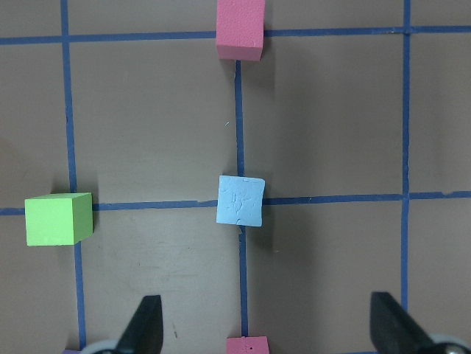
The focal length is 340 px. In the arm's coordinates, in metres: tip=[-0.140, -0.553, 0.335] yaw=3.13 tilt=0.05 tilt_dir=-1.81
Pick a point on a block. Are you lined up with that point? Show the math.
Block: at (59, 219)
Where the gripper would land: (244, 209)
Gap right in the picture ≈ -0.244 m
Gap up in the picture ≈ -0.010 m
Picture right, in the arm's axes = (cos(yaw), sin(yaw)) = (cos(3.13), sin(3.13)) = (-1.000, 0.012)
Picture up, in the arm's axes = (-sin(yaw), cos(yaw)) = (-0.012, -1.000)
Move = gap right * picture right + gap up * picture up = -0.244 * (-1.000, 0.012) + (-0.010) * (-0.012, -1.000) = (0.244, 0.007) m
Target = tip + move = (-0.140, -0.553) + (0.244, 0.007) = (0.104, -0.546) m
Distance to move = sqrt(0.244^2 + 0.007^2) = 0.244 m
Lined up (within 0.02 m)? 0.244 >= 0.02, so no
